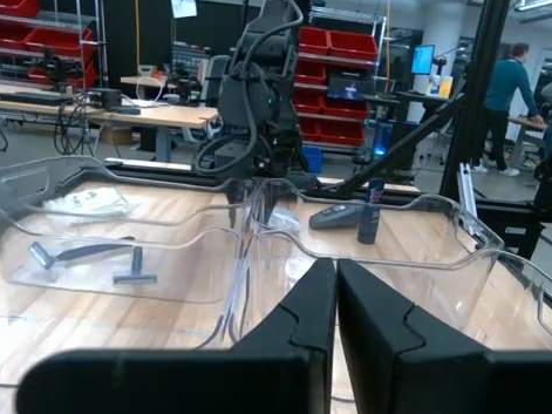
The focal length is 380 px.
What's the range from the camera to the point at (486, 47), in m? 0.671 metres
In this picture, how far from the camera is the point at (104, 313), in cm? 37.6 centimetres
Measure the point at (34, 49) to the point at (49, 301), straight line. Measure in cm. 419.6 centimetres
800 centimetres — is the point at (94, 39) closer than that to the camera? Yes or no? Yes
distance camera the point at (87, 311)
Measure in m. 0.376 metres
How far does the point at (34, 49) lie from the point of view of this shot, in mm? 3706 millimetres
